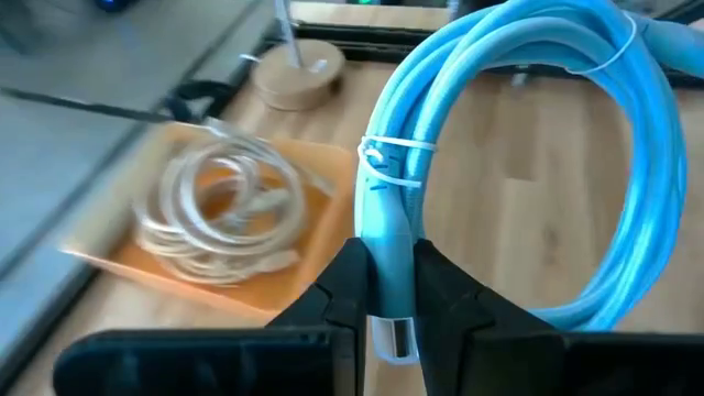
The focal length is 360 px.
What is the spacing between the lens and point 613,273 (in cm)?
11.3

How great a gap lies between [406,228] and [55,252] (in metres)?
1.938

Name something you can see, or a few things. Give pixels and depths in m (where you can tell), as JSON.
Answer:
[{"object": "coil", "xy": [517, 143], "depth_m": 0.455}, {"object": "thin white tie", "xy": [387, 154]}]

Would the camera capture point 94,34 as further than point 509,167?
Yes

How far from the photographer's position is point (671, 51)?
116 millimetres

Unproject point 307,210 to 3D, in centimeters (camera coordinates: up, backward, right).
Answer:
(-1.0, -40.0, -5.3)

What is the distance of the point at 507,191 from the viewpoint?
0.411m

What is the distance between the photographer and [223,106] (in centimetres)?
55.5

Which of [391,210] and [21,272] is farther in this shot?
[21,272]

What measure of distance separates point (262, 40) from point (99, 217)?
412 millimetres

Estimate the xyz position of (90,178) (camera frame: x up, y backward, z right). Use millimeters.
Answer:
(114, -1778, -1330)

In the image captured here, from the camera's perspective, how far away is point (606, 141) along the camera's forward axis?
441mm

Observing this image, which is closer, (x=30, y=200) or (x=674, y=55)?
(x=674, y=55)

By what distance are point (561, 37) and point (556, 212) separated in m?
0.332

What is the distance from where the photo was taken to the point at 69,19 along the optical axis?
9.728 ft

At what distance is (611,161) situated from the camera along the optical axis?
0.422 metres

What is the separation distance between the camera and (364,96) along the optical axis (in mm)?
544

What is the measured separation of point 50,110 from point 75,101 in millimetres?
150
